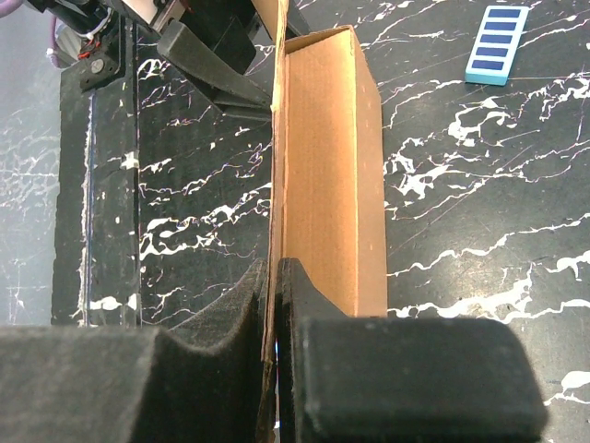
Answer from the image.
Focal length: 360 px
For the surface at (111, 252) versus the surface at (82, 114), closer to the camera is the surface at (111, 252).
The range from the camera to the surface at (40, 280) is 418 millimeters.
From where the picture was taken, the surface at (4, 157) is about 507 millimeters away.
